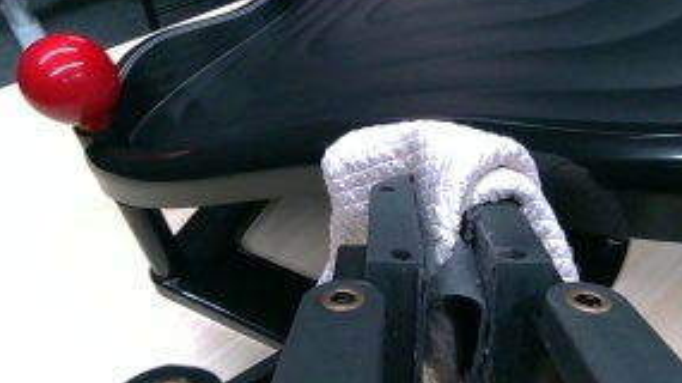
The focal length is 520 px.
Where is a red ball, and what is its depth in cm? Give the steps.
Pixel: (68, 75)
Edge pixels: (54, 119), (83, 38)
Apparent span = sqrt((83 - 54)^2 + (119 - 38)^2) = 86 px
Physical span ≈ 3.0 cm
Distance from the camera = focal length * physical span / apparent span = 520 * 3.0 / 86 = 18.1 cm
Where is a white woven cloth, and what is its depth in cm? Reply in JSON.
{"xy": [472, 168], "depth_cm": 10.0}
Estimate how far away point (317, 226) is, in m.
0.311
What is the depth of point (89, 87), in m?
0.178
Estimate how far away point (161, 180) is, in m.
0.186
